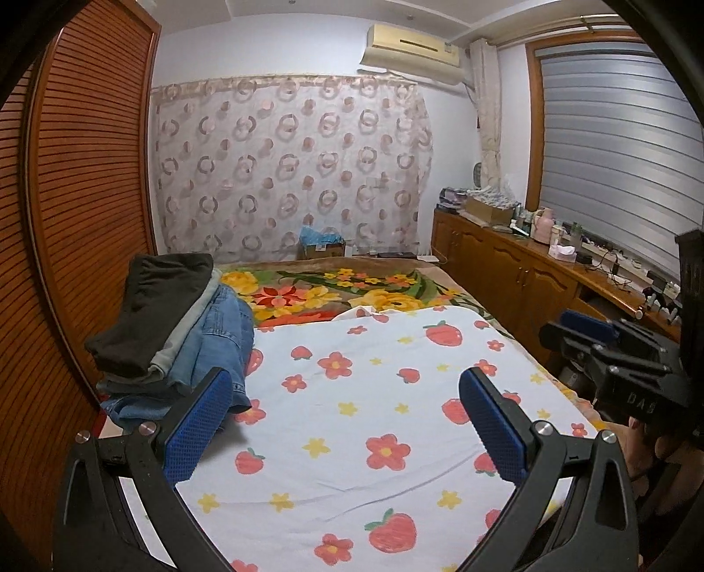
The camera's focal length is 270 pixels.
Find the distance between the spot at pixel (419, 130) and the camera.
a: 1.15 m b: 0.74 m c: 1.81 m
c
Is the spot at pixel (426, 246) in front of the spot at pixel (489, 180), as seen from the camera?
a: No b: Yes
a
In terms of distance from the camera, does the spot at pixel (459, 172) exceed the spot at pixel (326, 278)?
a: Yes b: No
a
